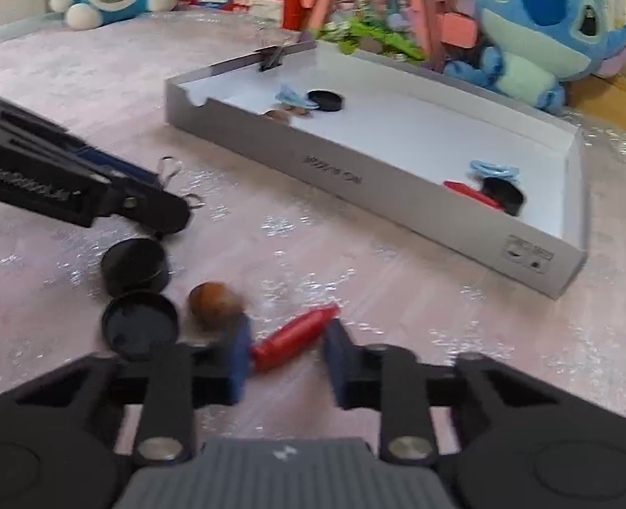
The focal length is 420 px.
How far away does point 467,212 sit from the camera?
216 mm

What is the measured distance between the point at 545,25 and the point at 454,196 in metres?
0.26

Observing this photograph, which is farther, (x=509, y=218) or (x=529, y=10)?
(x=529, y=10)

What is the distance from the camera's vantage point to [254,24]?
579 mm

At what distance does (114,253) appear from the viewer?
0.19m

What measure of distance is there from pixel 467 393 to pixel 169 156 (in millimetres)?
251

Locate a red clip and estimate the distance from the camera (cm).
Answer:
(292, 334), 16.8 cm

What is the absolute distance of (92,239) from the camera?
206mm

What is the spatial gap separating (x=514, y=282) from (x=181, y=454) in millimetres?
210

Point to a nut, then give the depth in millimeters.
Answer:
[212,302], 169 millimeters

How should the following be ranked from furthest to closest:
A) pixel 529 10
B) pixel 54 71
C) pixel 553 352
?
pixel 54 71 → pixel 529 10 → pixel 553 352

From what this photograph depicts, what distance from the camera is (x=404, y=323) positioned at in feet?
0.63

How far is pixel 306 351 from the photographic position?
0.573ft

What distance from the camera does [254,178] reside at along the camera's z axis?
0.26m

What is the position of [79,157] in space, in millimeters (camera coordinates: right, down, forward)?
(-99, -40, 158)

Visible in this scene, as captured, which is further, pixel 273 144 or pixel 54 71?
pixel 54 71

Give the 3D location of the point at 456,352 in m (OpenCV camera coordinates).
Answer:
(0.065, 0.045, 0.183)

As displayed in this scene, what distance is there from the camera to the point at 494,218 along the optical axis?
0.21 m

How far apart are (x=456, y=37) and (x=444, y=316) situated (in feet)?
1.16
